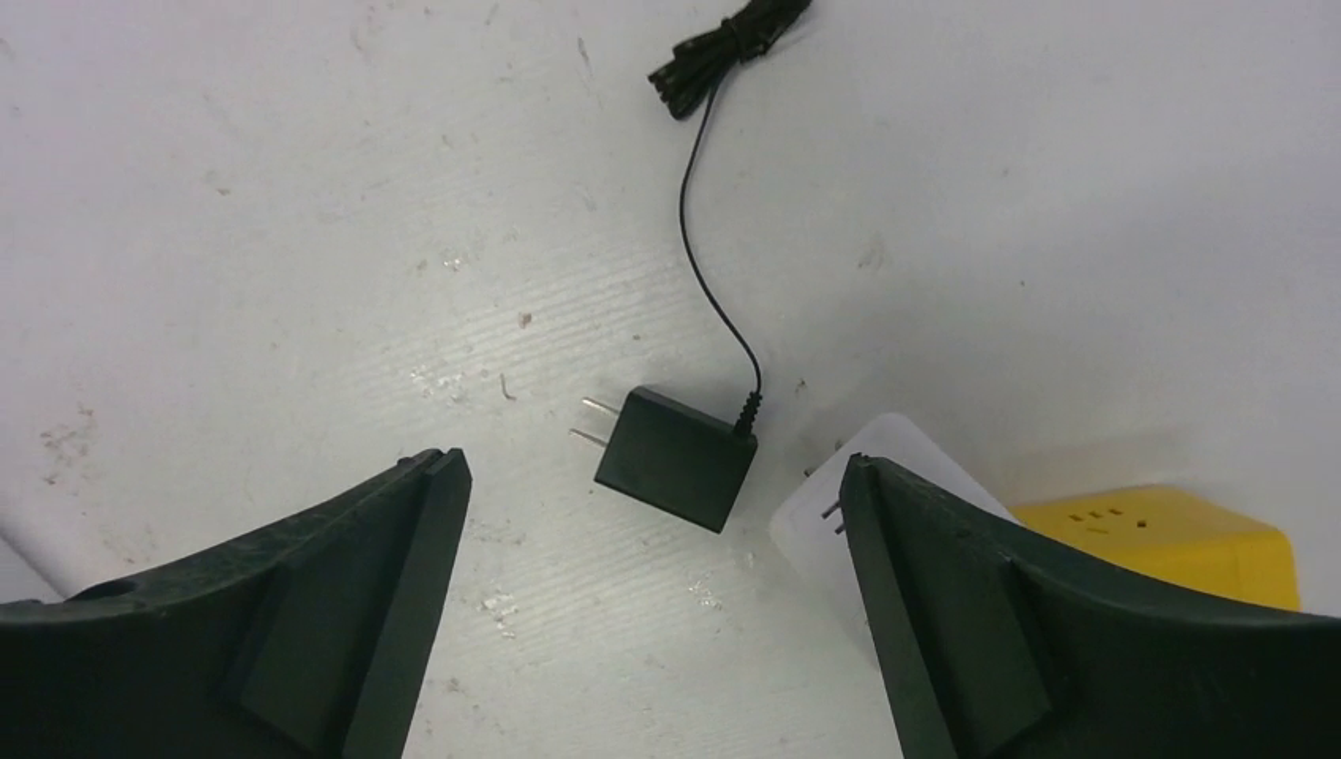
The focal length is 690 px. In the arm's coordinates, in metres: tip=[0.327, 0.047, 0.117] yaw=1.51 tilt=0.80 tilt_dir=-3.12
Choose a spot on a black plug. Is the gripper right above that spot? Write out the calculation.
Black plug: pixel (677, 459)
Where the gripper would land: (679, 414)
Error right in the picture ≈ -0.001 m
Error up in the picture ≈ -0.016 m
Picture right, in the arm's axes = (cos(yaw), sin(yaw)) = (cos(1.51), sin(1.51)) = (0.061, 0.998)
Picture up, in the arm's axes = (-sin(yaw), cos(yaw)) = (-0.998, 0.061)
Move = error right × picture right + error up × picture up = -0.001 × (0.061, 0.998) + (-0.016) × (-0.998, 0.061) = (0.016, -0.002) m
New position = tip + move = (0.327, 0.047) + (0.016, -0.002) = (0.343, 0.045) m
Distance to move = √(0.016² + (-0.002)²) = 0.016 m
Lined up (within 0.02 m)? 0.016 < 0.02, so yes
